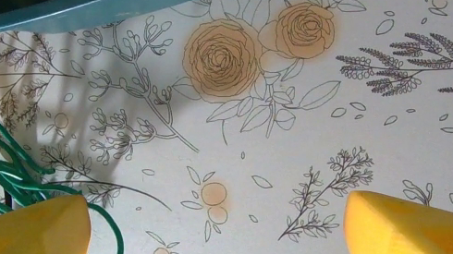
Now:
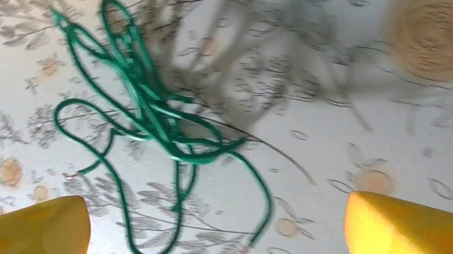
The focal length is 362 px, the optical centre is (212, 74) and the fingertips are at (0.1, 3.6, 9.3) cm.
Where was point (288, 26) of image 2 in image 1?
[116, 85]
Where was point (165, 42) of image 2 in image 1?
[29, 127]
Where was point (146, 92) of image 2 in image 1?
[10, 176]
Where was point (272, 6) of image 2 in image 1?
[100, 73]
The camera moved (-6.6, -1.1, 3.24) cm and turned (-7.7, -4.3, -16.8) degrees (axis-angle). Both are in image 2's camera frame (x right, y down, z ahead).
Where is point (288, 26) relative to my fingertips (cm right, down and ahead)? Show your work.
Same point in image 1: (116, 85)
Lens distortion: small
With the camera's turn undone = (116, 85) rotated by (7.7, 4.3, 16.8) degrees = (151, 13)
Parallax in x = 151 - 288 = -137 px
Pixels from centre = 151 - 212 = -61 px
Depth = (focal length * move right - pixels from centre * move ahead) / parallax = (362 * (-6.6) - (-61) * 3.24) / (-137) = (-2389.2 - (-197.64)) / (-137) = -2191.56 / (-137) = 16.0 cm
Right of the camera = (x - centre x) * depth / focal length = (288 - 212) * 16.0 / 362 = 3.4 cm
Down from the camera = (y - centre y) * depth / focal length = (26 - 74) * 16.0 / 362 = -2.1 cm
From the fingertips = (right, down, depth) - fingertips = (3.4, -2.1, 16.0) - (0.1, 3.6, 9.3) = (3.3, -5.7, 6.7) cm
Between the fingers? no
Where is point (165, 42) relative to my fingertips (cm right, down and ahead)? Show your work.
Same point in image 1: (29, 127)
Lens distortion: small
With the camera's turn undone = (29, 127) rotated by (7.7, 4.3, 16.8) degrees = (62, 29)
Parallax in x = 62 - 165 = -103 px
Pixels from centre = 62 - 212 = -150 px
Depth = (focal length * move right - pixels from centre * move ahead) / parallax = (362 * (-6.6) - (-150) * 3.24) / (-103) = (-2389.2 - (-486)) / (-103) = -1903.2 / (-103) = 18.5 cm
Right of the camera = (x - centre x) * depth / focal length = (165 - 212) * 18.5 / 362 = -2.4 cm
Down from the camera = (y - centre y) * depth / focal length = (42 - 74) * 18.5 / 362 = -1.6 cm
From the fingertips = (right, down, depth) - fingertips = (-2.4, -1.6, 18.5) - (0.1, 3.6, 9.3) = (-2.5, -5.2, 9.2) cm
Between the fingers? no
